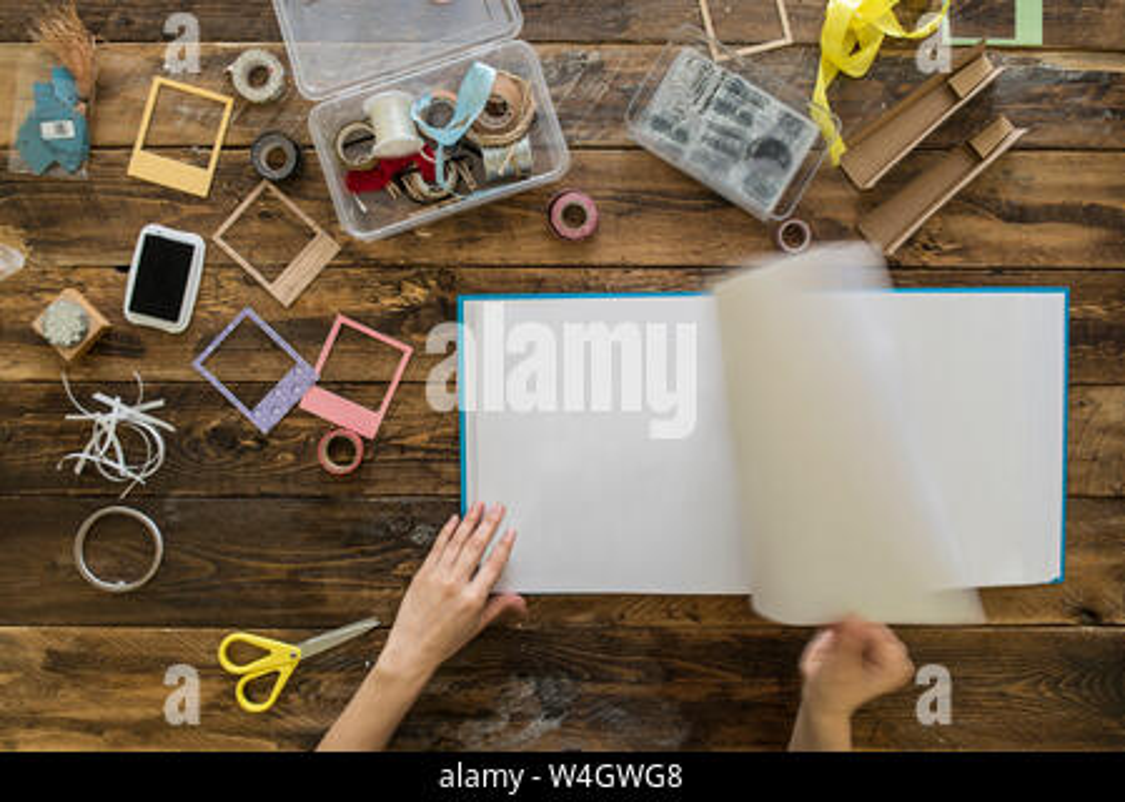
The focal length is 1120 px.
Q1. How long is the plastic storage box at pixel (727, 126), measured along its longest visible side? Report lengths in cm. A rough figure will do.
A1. Roughly 18 centimeters.

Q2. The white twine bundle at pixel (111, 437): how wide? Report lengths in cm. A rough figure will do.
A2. Roughly 11 centimeters.

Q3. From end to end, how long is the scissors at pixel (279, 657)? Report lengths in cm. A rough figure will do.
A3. Roughly 15 centimeters.

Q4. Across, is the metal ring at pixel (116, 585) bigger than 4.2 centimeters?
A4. Yes.

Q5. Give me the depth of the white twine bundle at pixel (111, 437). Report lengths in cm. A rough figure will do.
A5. Roughly 106 centimeters.

